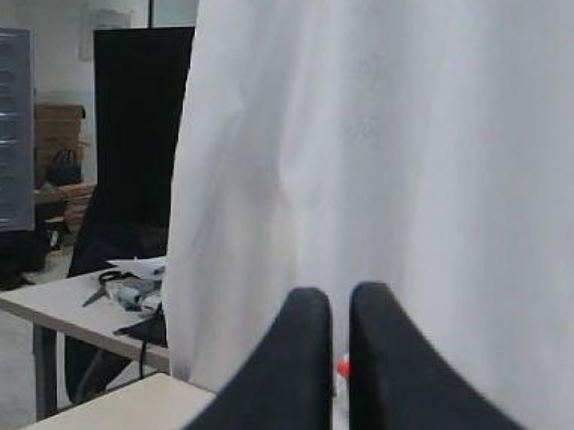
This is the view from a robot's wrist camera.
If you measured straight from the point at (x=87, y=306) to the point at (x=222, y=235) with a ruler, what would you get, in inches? approx 20.9 inches
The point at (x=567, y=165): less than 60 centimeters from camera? no
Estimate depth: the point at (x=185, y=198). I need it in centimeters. 101.6 centimeters or so.
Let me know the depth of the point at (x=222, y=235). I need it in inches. The depth is 40.1 inches.
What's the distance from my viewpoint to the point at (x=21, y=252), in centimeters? The depth is 403.4 centimeters.
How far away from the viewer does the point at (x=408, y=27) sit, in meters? Estimated at 0.847 meters.
